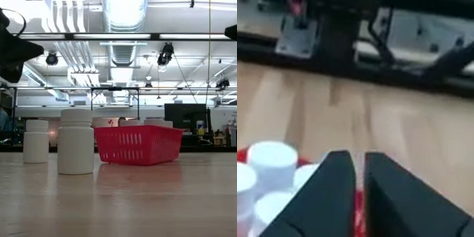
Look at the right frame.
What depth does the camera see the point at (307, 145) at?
I'd say 0.54 m.
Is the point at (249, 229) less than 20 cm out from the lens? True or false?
False
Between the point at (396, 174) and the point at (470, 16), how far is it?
Just about 1.09 m.
